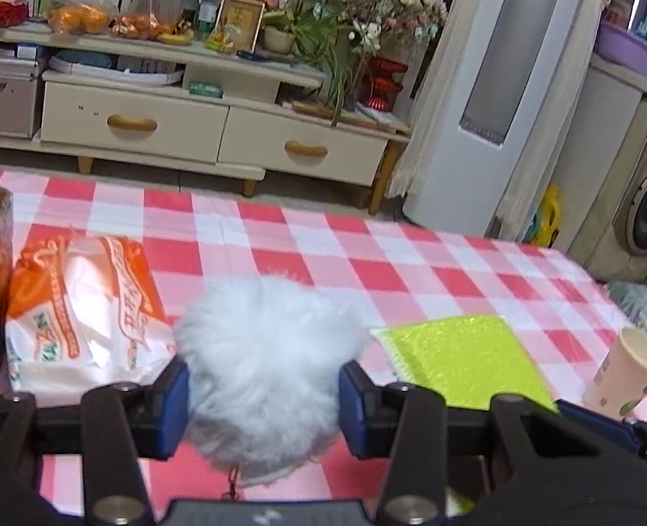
From this vantage point, how far off is the spot at (195, 256)? 0.42m.
Find the depth of the spot at (594, 62). 1.67m.
Distance from camera to the spot at (590, 173): does it exceed 1m? Return a boolean. True
